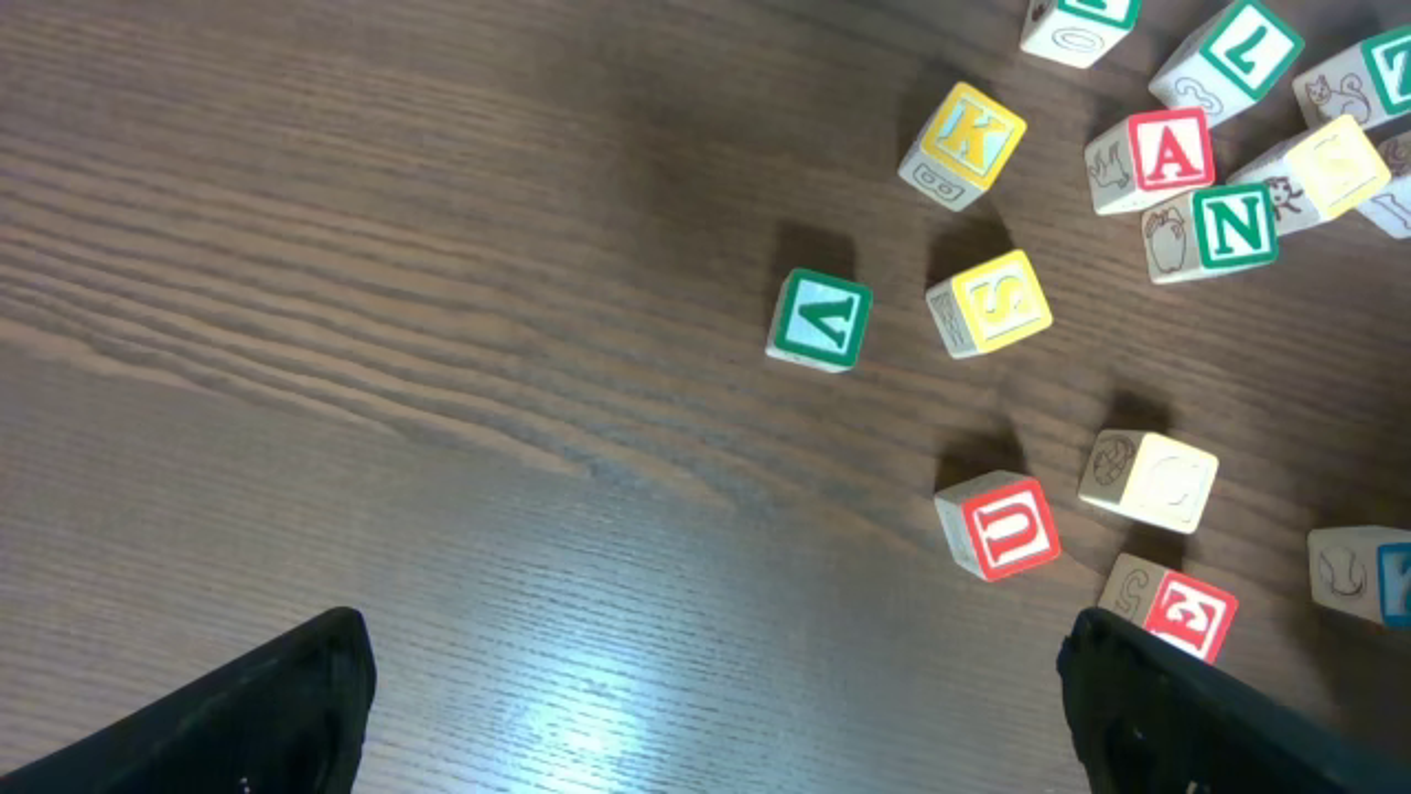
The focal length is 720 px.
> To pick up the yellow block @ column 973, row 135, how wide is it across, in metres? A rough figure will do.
~0.03 metres
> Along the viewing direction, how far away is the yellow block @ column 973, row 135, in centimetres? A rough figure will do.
~26 centimetres
